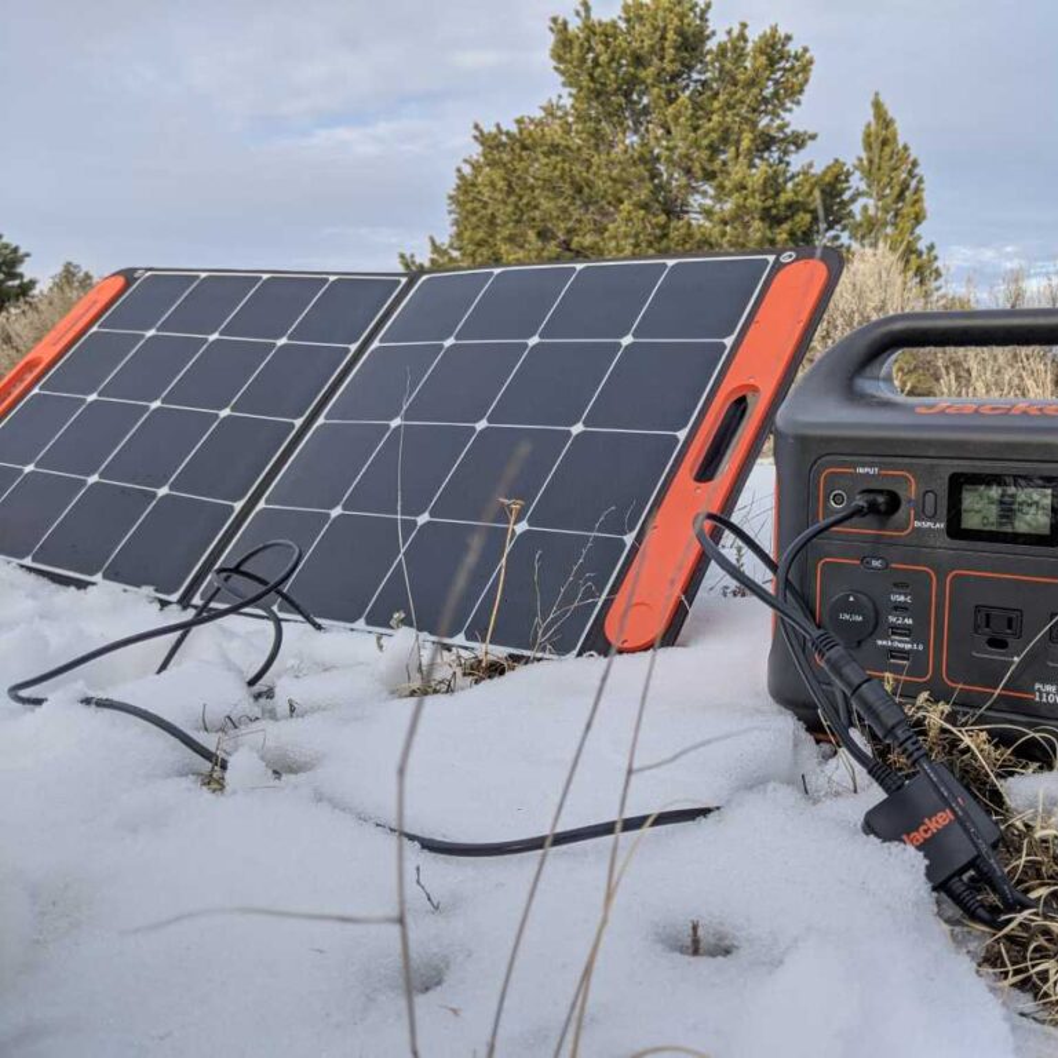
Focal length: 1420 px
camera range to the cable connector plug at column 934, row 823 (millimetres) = 731
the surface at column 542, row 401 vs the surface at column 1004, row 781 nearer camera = surface at column 1004, row 781
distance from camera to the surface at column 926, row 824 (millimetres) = 733
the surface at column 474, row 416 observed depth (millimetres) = 1217
